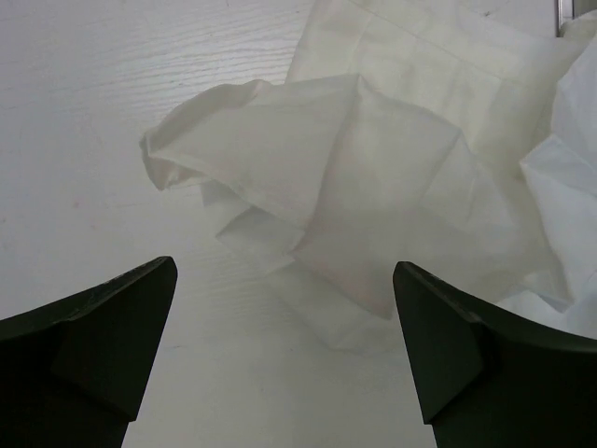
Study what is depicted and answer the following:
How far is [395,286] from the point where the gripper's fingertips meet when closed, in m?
0.05

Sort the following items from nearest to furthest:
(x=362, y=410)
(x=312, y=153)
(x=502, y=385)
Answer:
(x=502, y=385), (x=312, y=153), (x=362, y=410)

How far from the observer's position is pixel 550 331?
7.7cm

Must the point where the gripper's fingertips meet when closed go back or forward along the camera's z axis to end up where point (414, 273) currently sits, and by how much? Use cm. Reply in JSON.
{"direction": "back", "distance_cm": 2.2}

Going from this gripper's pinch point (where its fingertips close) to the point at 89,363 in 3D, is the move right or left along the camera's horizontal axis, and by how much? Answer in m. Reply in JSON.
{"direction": "left", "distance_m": 0.046}

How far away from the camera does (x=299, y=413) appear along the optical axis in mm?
341

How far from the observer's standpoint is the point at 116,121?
11.30 inches

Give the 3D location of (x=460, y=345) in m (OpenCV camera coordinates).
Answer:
(0.041, 0.029, 0.091)

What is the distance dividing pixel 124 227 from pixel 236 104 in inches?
5.44

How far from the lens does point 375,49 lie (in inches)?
10.84

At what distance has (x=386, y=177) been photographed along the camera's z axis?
286 millimetres

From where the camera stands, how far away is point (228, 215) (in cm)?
30.1

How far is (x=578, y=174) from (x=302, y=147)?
0.17 m

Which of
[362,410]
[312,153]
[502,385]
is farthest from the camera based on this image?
[362,410]

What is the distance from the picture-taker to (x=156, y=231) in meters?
0.30

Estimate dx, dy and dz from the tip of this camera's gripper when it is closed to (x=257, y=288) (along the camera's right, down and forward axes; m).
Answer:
(-0.029, 0.034, 0.165)

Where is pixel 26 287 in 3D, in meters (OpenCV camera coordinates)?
(-0.238, 0.050, 0.316)

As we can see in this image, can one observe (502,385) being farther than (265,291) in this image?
No

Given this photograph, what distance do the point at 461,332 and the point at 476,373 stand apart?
1.1 centimetres

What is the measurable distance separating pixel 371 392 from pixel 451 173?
0.21 metres

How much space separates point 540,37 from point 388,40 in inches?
4.48

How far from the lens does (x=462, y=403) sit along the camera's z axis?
90 millimetres

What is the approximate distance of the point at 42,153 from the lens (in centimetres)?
29.3

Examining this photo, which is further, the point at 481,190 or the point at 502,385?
the point at 481,190

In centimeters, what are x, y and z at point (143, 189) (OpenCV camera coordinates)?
(-12.7, -3.2, 29.8)

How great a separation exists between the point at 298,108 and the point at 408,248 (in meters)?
0.14

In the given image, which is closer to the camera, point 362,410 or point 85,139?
point 85,139
